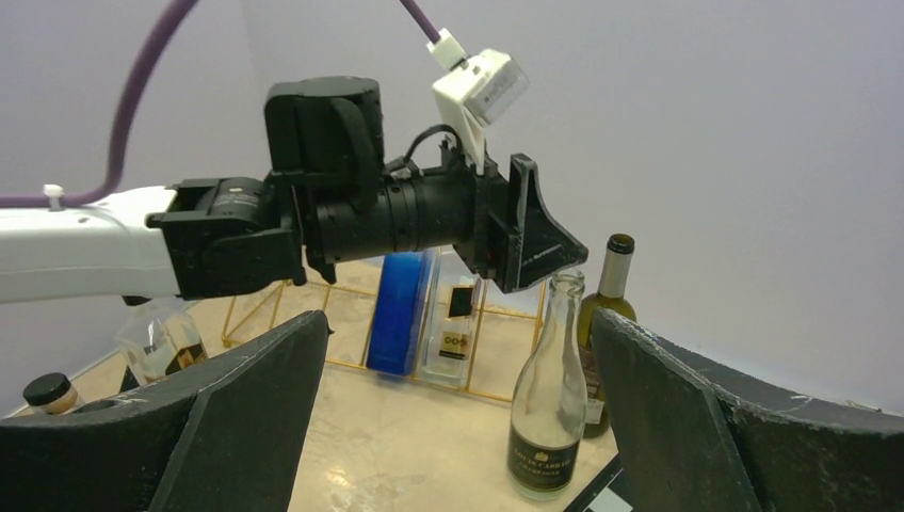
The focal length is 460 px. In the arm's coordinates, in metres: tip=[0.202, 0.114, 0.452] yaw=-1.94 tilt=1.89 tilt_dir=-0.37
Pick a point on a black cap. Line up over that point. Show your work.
Black cap: at (45, 389)
Going straight down, the gripper lands: below the picture
Gap right in the picture ≈ -0.333 m
Gap up in the picture ≈ 0.155 m
Picture right, in the arm's axes = (cos(yaw), sin(yaw)) = (cos(-1.94), sin(-1.94)) = (-0.361, -0.933)
Picture up, in the arm's axes = (-sin(yaw), cos(yaw)) = (0.933, -0.361)
Move = gap right × picture right + gap up × picture up = -0.333 × (-0.361, -0.933) + 0.155 × (0.933, -0.361) = (0.265, 0.255) m
New position = tip + move = (0.202, 0.114) + (0.265, 0.255) = (0.467, 0.369) m
Distance to move = √(0.265² + 0.255²) = 0.368 m
Lined up already (within 0.02 m)? 0.368 ≥ 0.02, so no
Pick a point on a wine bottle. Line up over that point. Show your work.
Wine bottle: at (550, 388)
Going straight down, the gripper lands: below the picture
Gap right in the picture ≈ 0.088 m
Gap up in the picture ≈ 0.229 m
Picture right, in the arm's axes = (cos(yaw), sin(yaw)) = (cos(-1.94), sin(-1.94)) = (-0.361, -0.933)
Picture up, in the arm's axes = (-sin(yaw), cos(yaw)) = (0.933, -0.361)
Move = gap right × picture right + gap up × picture up = 0.088 × (-0.361, -0.933) + 0.229 × (0.933, -0.361) = (0.182, -0.165) m
New position = tip + move = (0.202, 0.114) + (0.182, -0.165) = (0.384, -0.051) m
Distance to move = √(0.182² + (-0.165)²) = 0.246 m
Lined up already (within 0.02 m)? 0.246 ≥ 0.02, so no
